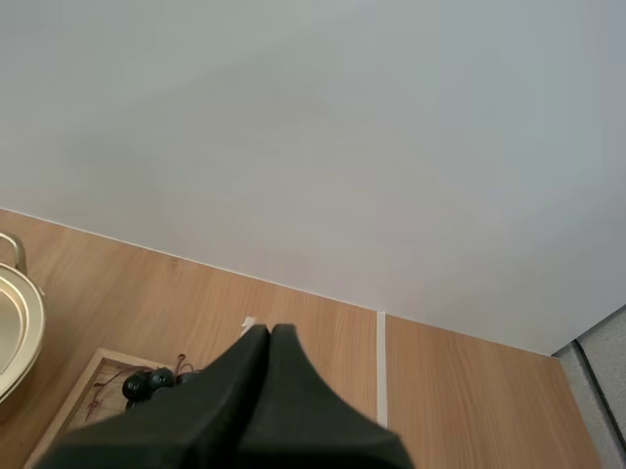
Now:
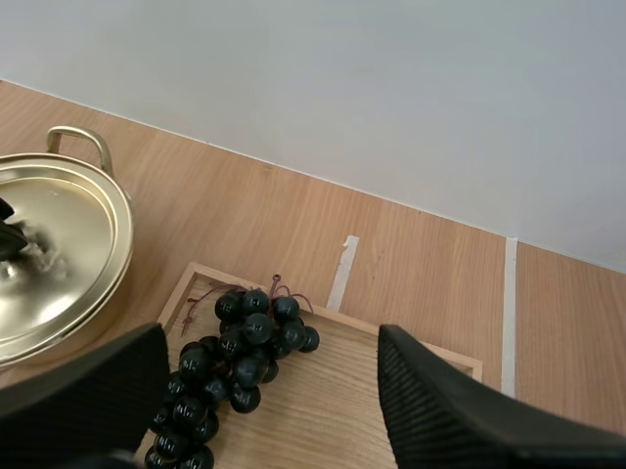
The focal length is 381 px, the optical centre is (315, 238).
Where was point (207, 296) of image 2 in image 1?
[114, 379]
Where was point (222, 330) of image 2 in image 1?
[128, 409]
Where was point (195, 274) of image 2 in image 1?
[103, 359]
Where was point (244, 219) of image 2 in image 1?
[151, 307]
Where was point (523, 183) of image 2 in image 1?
[380, 268]
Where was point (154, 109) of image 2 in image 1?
[67, 210]
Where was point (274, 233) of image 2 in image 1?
[179, 318]
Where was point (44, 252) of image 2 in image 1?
out of view
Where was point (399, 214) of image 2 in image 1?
[290, 296]
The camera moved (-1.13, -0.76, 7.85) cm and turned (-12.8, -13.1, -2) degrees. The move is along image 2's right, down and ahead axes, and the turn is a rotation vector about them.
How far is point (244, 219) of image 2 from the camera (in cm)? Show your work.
Match in image 1: (151, 307)
Lens distortion: small
Without the rotation = (151, 307) rotated by (12.8, 13.1, 2) degrees = (248, 215)
Disparity in x = 248 - 244 = 4 px, too small to triangulate
Depth by eye: about 38.3 cm
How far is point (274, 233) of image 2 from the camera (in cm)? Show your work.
Match in image 1: (179, 318)
Lens distortion: small
Without the rotation = (179, 318) rotated by (12.8, 13.1, 2) degrees = (272, 227)
Disparity in y = 227 - 233 = -6 px, too small to triangulate
Depth by eye: about 37.9 cm
